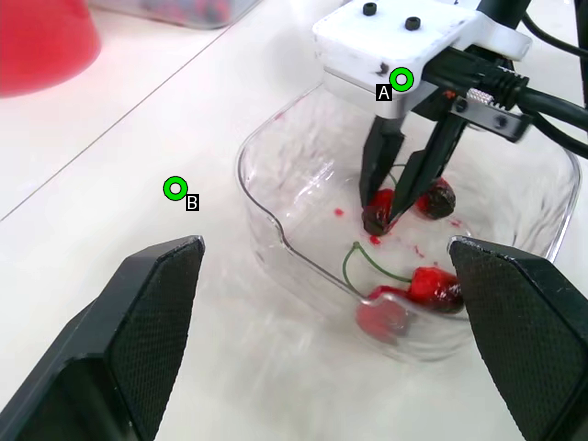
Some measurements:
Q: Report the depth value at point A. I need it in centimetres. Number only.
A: 12
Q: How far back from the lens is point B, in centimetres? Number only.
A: 27
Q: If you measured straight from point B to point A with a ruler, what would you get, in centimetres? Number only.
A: 20
